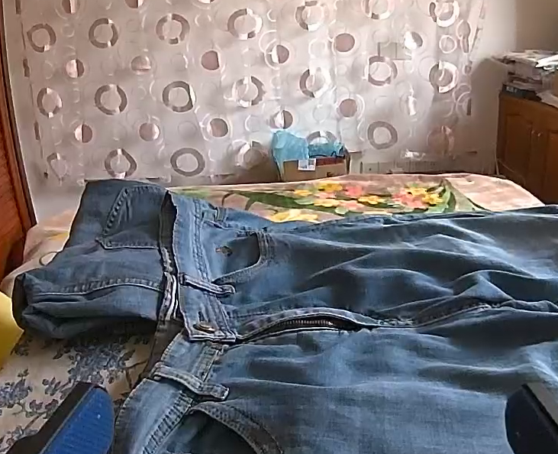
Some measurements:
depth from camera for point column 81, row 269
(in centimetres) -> 42.4 centimetres
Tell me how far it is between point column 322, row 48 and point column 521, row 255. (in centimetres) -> 170.7 centimetres
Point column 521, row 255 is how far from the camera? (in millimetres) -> 496 millimetres
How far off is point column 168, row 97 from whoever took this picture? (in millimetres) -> 2023 millimetres
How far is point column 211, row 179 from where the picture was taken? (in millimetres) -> 2171 millimetres
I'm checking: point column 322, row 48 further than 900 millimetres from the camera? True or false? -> true
